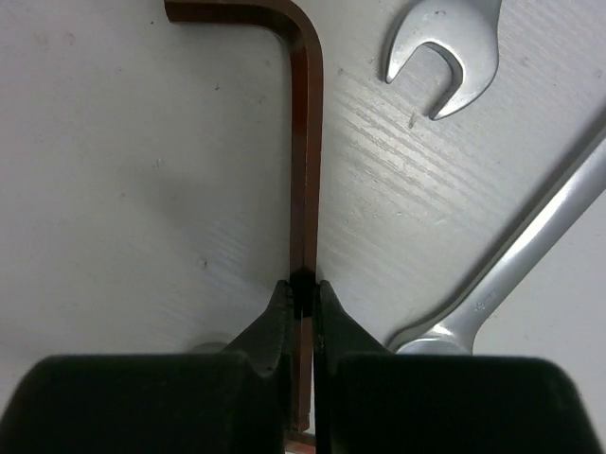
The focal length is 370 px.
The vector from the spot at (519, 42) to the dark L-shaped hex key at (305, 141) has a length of 3.0 in.
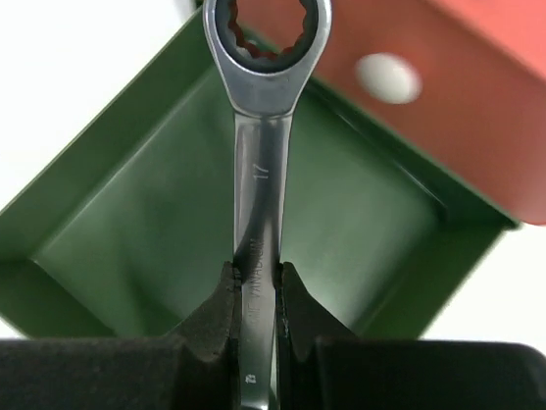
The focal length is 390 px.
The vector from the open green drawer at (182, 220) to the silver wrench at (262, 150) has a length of 5.2 in.
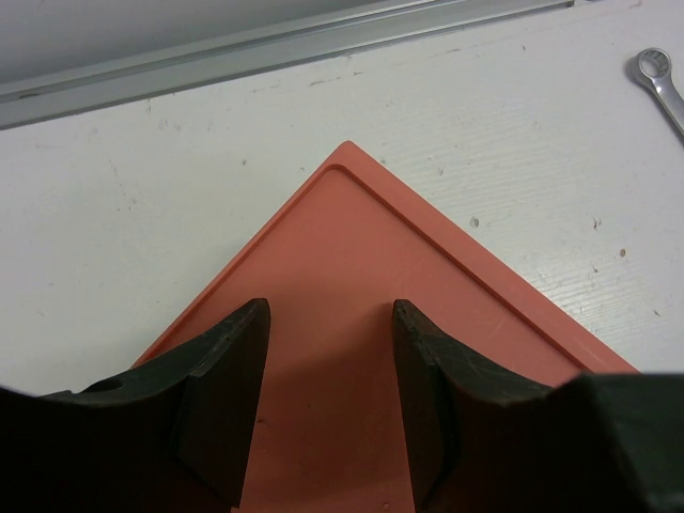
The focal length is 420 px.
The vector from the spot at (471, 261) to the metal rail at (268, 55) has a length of 11.1 in.
